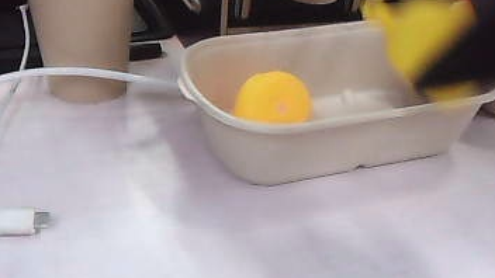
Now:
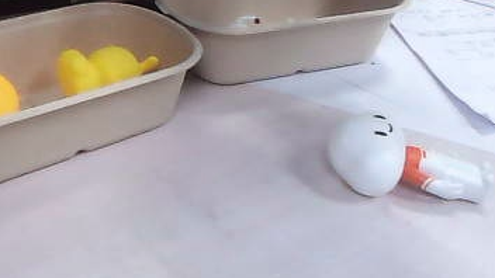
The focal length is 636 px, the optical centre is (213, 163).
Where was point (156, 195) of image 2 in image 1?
[442, 227]
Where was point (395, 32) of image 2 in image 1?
out of view
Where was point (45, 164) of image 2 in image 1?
[328, 174]
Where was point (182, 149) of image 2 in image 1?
[466, 183]
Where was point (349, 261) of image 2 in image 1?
out of view
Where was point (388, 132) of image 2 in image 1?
out of view
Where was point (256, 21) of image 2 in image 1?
out of view
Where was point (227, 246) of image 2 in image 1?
out of view
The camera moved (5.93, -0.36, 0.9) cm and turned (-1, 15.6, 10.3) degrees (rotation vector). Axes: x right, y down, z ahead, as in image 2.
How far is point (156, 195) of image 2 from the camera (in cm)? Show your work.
Match in image 1: (442, 227)
Lens distortion: small
Corrected for the turn = (442, 227) rotated by (1, -15.6, -10.3) degrees = (267, 188)
Shift in x = 267 − 156 = 111 px
Pixels from centre = 267 − 213 = 54 px
Depth = (focal length × move right − pixels from centre × move ahead) ÷ shift = (636 × 5.93 − 54 × 0.9) ÷ 111 = (3771.48 − 48.6) ÷ 111 = 3722.88 ÷ 111 = 33.5 cm
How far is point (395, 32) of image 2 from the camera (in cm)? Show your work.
Match in image 1: out of view, so can't triangulate
Depth ≈ 54.2 cm
